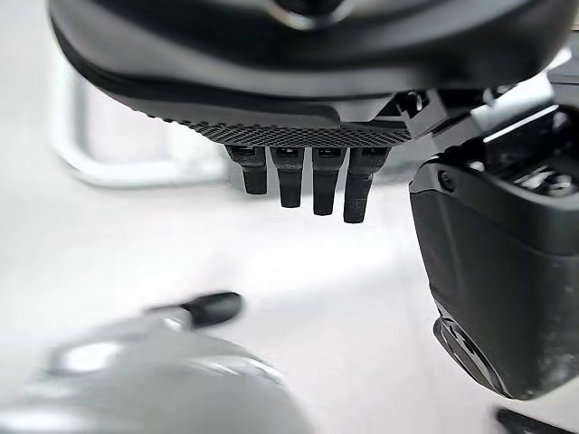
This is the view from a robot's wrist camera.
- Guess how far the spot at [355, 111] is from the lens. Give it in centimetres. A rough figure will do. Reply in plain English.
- From the viewpoint of this photo, the spot at [355, 111] is 6 cm away.
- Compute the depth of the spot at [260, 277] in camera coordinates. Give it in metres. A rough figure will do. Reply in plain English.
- From where the picture was taken, the spot at [260, 277] is about 0.56 m away.
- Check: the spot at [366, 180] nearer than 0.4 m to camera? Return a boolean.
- True
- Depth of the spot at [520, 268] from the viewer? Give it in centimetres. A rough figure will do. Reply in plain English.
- The spot at [520, 268] is at a depth of 6 cm.
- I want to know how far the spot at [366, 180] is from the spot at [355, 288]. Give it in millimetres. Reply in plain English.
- Straight-line distance, the spot at [366, 180] to the spot at [355, 288]: 492 mm.
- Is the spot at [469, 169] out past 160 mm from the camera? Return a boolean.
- False
